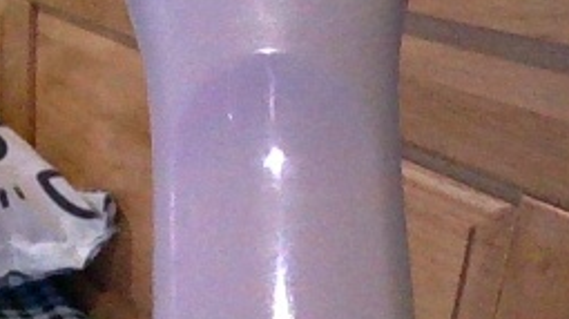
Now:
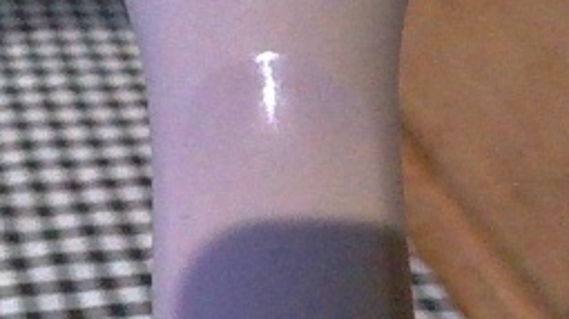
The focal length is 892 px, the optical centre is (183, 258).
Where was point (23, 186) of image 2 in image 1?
out of view
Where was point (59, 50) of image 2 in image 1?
out of view
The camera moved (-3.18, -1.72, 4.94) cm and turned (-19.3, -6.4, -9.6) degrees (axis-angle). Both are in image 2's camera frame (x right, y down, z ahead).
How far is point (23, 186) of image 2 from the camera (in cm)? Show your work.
Same point in image 1: out of view, so can't triangulate
Depth by eye: about 49.8 cm
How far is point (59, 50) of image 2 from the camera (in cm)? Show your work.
Same point in image 1: out of view, so can't triangulate
Depth by eye: about 60.4 cm
